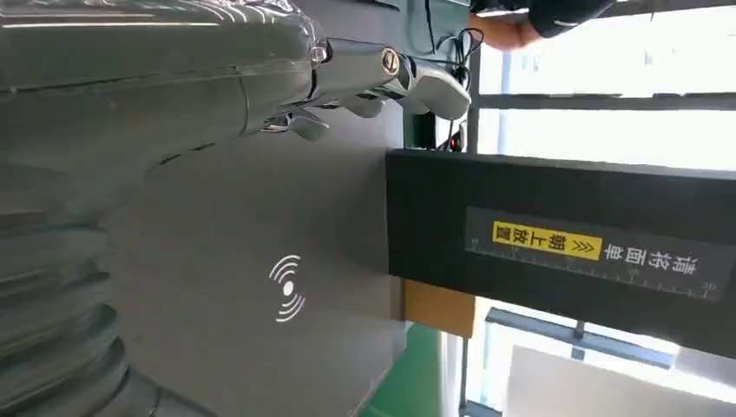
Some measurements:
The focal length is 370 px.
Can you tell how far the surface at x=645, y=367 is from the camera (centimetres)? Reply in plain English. The depth of the surface at x=645, y=367 is 173.1 centimetres.
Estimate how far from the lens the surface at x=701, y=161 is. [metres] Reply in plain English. The camera is separated from the surface at x=701, y=161 by 1.591 metres.
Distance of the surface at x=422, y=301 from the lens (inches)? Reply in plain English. The surface at x=422, y=301 is at a depth of 18.4 inches.
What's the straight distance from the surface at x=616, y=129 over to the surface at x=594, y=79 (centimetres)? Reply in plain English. The surface at x=616, y=129 and the surface at x=594, y=79 are 25.9 centimetres apart.
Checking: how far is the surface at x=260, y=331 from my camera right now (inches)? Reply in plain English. The surface at x=260, y=331 appears at a camera distance of 10.0 inches.
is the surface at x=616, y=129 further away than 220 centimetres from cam no
